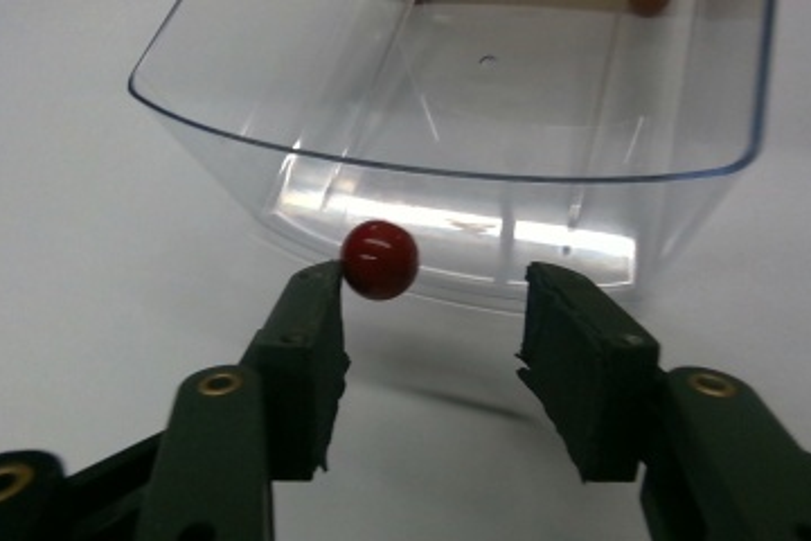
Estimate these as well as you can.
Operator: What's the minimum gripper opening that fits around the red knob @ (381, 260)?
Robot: 1.5 cm
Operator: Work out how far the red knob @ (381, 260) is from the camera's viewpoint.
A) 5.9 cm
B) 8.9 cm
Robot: B)
